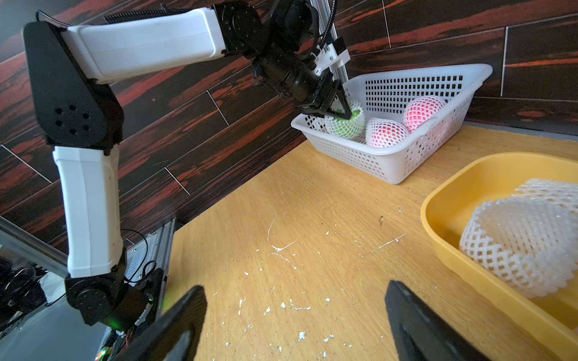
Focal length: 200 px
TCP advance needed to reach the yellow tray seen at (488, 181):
17.9 cm.
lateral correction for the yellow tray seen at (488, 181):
Right.
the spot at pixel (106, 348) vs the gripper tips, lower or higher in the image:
Lower.
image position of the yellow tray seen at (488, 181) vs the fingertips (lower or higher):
Higher.
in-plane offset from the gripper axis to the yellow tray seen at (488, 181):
Right by 26.0 cm, down by 3.5 cm.
